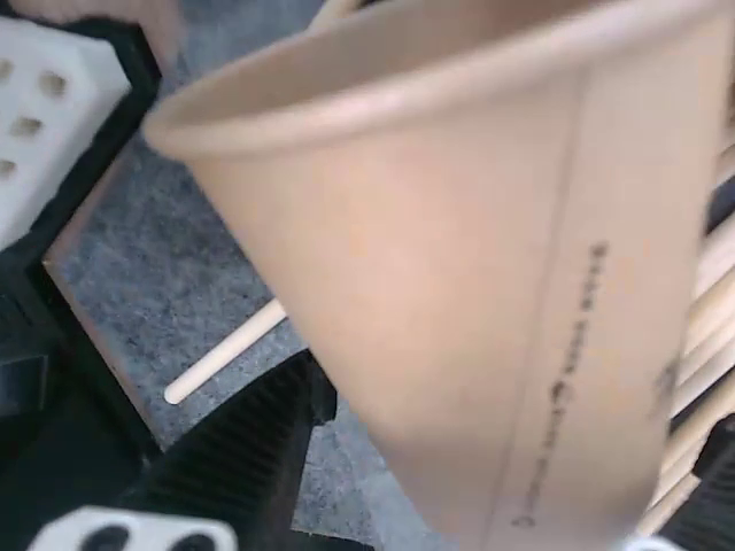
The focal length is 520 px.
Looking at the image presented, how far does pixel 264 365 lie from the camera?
0.145 m

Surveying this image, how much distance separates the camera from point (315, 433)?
0.511 feet

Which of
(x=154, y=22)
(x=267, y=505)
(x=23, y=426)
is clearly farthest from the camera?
(x=23, y=426)

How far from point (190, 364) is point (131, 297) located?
0.024 meters

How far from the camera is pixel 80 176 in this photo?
0.120 metres

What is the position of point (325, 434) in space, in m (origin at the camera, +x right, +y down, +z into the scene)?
(-0.016, 0.048, 0.156)

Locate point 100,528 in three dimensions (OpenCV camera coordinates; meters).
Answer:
(-0.038, 0.035, 0.071)

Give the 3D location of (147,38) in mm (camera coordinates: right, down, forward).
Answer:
(-49, -50, 109)

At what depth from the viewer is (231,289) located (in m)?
0.134

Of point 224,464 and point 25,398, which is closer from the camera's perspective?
point 224,464

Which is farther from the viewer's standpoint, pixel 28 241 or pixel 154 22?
pixel 28 241

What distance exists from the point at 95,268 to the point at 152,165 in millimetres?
33

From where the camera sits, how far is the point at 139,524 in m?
0.073

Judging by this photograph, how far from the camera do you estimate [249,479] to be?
8.8cm

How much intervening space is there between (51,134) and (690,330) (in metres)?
0.151

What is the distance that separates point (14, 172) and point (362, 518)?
0.459 feet

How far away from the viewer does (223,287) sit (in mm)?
134

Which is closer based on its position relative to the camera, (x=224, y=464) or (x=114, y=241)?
(x=224, y=464)

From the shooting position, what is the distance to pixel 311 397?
117 mm

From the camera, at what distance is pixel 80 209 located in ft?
0.414

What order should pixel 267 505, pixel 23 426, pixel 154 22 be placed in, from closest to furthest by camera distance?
pixel 267 505, pixel 154 22, pixel 23 426

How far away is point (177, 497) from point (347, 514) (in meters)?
0.103

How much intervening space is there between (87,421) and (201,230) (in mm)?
66
